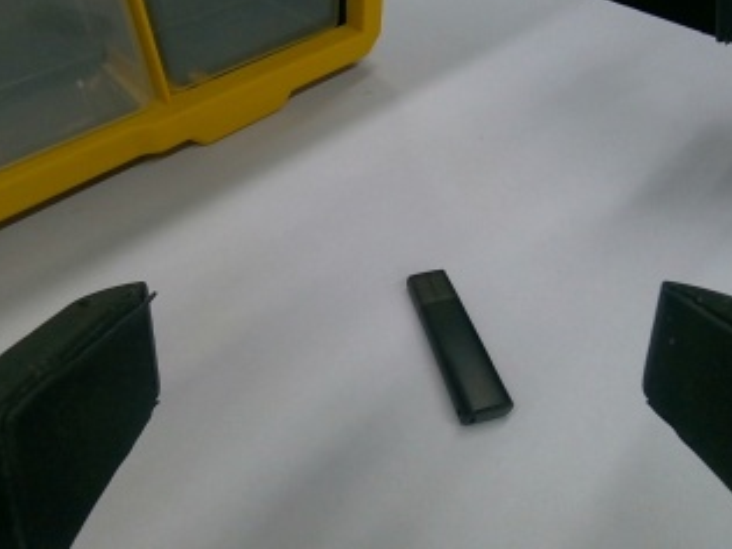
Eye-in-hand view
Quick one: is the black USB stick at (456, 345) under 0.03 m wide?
Yes
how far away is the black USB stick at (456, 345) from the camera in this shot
17.7 cm
